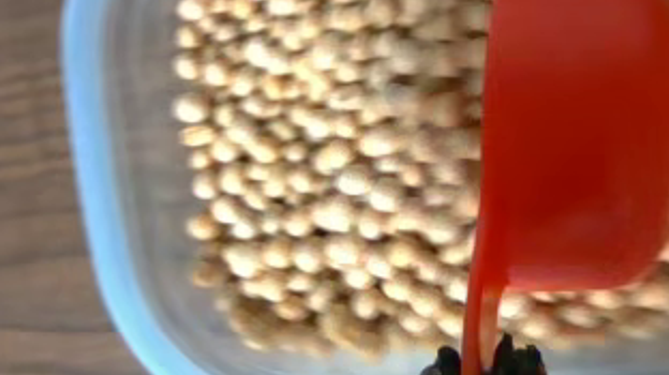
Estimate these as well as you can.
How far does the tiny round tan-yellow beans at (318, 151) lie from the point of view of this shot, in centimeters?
Estimated at 15 centimeters.

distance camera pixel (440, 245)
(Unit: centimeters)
Looks like 14 centimeters.

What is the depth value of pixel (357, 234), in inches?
About 6 inches from the camera.

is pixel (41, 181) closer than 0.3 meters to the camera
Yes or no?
yes

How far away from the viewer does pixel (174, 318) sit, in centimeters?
15 centimeters from the camera.

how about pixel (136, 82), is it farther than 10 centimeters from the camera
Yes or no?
yes

